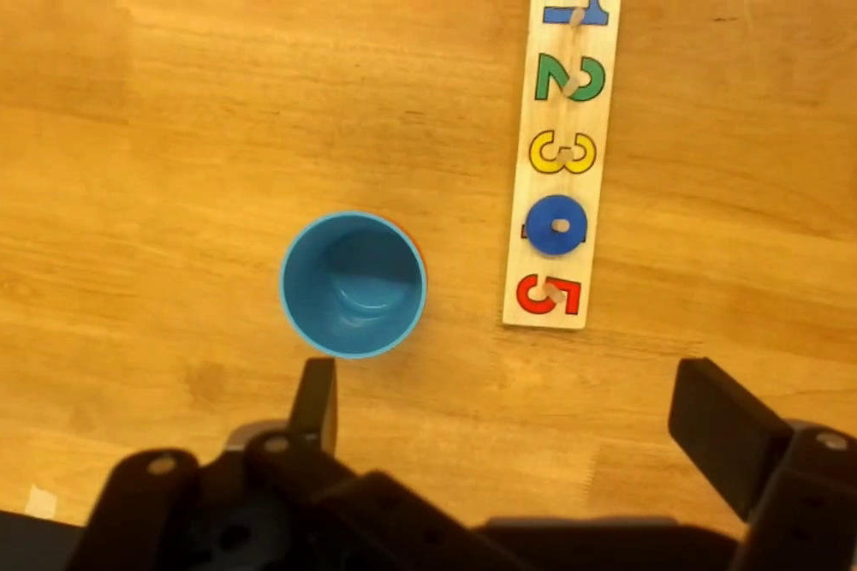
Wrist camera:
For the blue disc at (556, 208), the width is 1.5in.
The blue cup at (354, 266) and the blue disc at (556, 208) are 5.3in apart.
